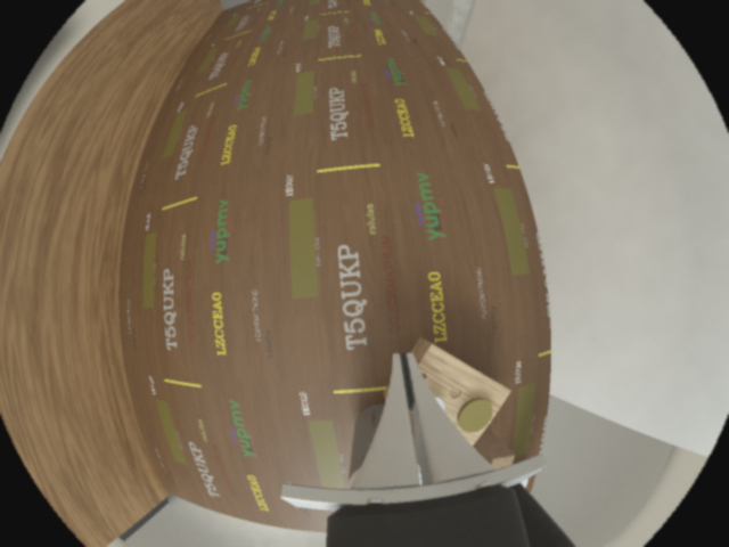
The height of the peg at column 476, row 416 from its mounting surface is 7mm.
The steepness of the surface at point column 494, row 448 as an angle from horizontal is 90 deg.
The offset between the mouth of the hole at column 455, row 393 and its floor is 3mm.
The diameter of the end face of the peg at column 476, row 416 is 39mm.
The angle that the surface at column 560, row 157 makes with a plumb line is 0 deg.
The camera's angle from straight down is 7 deg.
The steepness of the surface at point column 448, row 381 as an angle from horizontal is 1 deg.
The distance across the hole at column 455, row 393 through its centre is 13mm.
